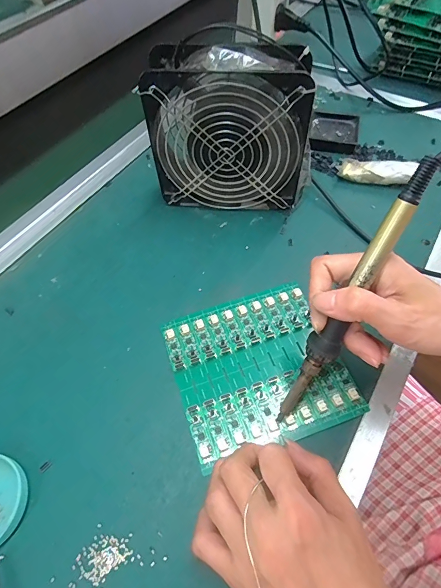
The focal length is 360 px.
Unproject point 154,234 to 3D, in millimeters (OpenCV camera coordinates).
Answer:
(-73, -66, 394)

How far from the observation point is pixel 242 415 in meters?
0.290

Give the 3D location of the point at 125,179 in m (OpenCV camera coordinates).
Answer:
(-0.118, -0.141, 0.443)

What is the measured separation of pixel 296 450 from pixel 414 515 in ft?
0.811

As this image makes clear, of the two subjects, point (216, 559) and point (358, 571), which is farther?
point (216, 559)

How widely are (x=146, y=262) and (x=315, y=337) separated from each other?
0.664 feet

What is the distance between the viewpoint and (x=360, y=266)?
0.227 metres

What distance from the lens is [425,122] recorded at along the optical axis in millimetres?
495

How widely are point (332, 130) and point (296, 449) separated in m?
0.412

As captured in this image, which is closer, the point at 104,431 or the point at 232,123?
the point at 104,431

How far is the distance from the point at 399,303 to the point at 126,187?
1.111 ft

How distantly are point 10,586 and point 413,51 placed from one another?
2.376ft

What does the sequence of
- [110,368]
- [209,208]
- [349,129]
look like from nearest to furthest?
[110,368], [209,208], [349,129]

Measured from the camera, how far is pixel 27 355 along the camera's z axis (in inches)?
12.74

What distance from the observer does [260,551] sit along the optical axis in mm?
198

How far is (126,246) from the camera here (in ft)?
1.270

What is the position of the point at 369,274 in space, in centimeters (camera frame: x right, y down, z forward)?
(9.3, -1.2, 22.5)

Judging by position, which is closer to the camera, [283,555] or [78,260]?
[283,555]

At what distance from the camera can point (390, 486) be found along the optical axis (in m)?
0.418

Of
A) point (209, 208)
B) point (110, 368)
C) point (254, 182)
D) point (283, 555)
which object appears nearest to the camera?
point (283, 555)

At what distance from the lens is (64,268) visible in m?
0.376

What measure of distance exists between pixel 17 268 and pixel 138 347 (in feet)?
0.554

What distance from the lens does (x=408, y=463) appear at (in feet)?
1.413
